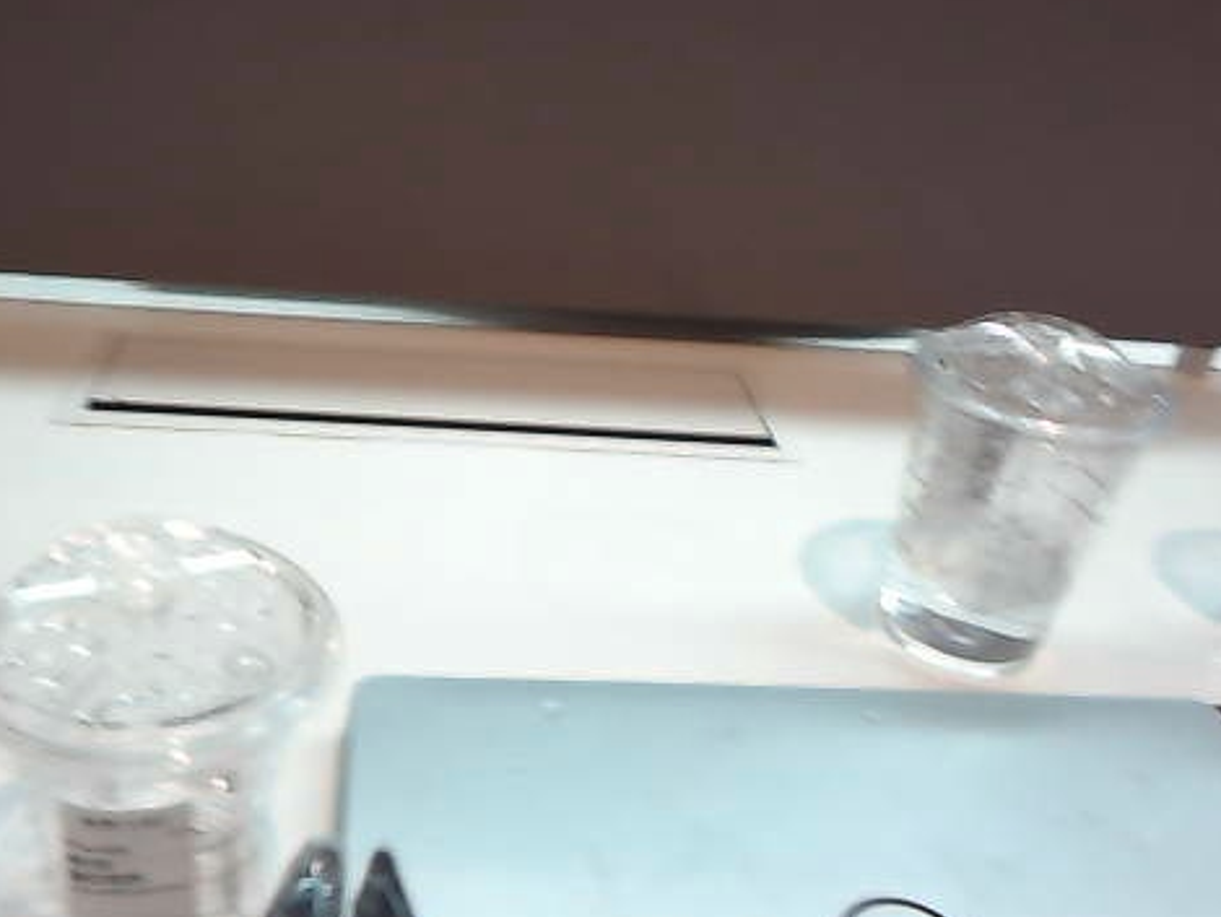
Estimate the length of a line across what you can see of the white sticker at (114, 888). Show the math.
Real size: about 3.1 cm
Endpoints: (68, 892), (193, 883)
Apparent size = sqrt((193 - 68)^2 + (892 - 883)^2) = 125 px
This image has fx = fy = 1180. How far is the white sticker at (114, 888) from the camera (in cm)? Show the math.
Distance from the camera = focal length * real size / apparent size = 1180 * 3.1 / 125 = 29.3 cm
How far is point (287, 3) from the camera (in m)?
0.651
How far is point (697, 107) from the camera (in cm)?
68.5
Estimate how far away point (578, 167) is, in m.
0.704
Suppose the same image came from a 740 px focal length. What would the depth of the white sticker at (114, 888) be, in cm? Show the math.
Distance from the camera = focal length * real size / apparent size = 740 * 3.1 / 125 = 18.4 cm
